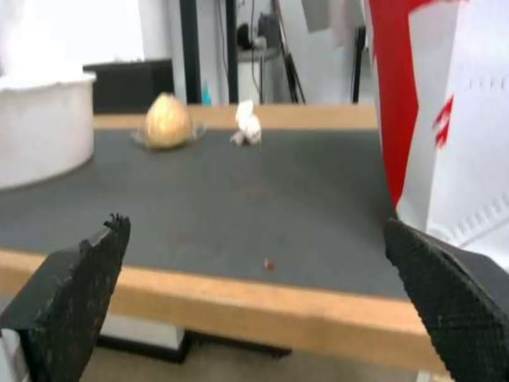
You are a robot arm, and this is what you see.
Guess how far the beige bun at <168, 125> is from the lens. Roughly is fine. Reply in plain English.
It's about 49 centimetres away.
Can you estimate how wide the beige bun at <168, 125> actually is? Roughly is fine. Reply in plain English.
I'd estimate 7 centimetres.
